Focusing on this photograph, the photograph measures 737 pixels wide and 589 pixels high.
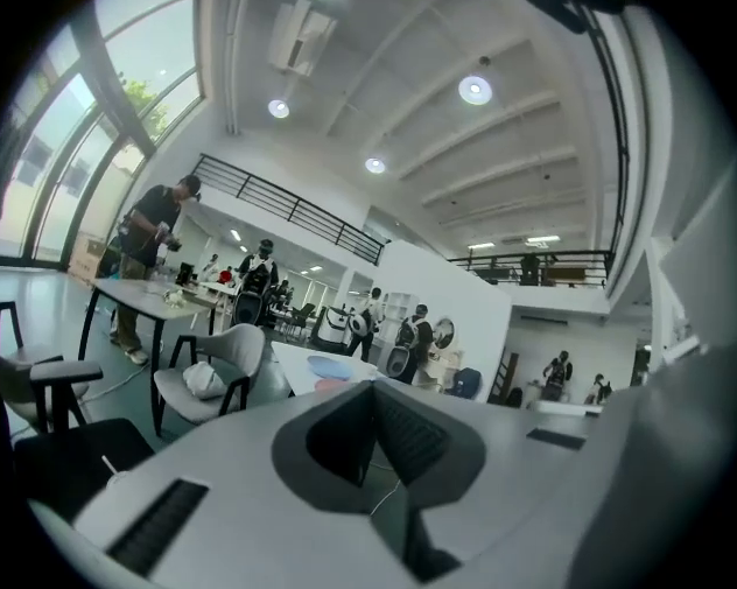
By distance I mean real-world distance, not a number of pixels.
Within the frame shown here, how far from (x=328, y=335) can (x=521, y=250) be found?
300.13 inches

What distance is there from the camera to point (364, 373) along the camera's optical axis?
104.2 cm

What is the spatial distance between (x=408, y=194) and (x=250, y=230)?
569.8 cm

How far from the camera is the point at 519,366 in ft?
10.97

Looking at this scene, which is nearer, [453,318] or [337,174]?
[453,318]

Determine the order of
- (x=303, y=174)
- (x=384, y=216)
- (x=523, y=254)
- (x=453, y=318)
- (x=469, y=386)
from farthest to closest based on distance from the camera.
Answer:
(x=384, y=216) → (x=303, y=174) → (x=523, y=254) → (x=453, y=318) → (x=469, y=386)

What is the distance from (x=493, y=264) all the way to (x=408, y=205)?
386.6 centimetres

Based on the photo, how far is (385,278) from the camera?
16.416ft

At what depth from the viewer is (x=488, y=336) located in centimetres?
238.7

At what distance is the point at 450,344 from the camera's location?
9.249ft

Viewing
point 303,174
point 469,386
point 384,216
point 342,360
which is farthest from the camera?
point 384,216

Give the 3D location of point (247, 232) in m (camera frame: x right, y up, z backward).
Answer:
(-3.633, 1.870, -4.543)

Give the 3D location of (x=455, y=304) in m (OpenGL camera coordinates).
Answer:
(1.582, -0.192, -3.020)

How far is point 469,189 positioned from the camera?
498.8 cm

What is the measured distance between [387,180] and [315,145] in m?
2.75

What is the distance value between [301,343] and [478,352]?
144.67 inches

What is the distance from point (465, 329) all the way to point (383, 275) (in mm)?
2957

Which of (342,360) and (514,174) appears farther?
(514,174)

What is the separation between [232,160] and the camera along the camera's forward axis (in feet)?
10.84

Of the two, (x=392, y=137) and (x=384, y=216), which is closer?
(x=392, y=137)

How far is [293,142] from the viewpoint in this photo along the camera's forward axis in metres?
4.03

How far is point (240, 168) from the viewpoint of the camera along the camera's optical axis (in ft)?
11.32

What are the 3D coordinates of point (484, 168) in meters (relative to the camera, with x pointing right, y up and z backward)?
(3.503, 3.808, -4.083)
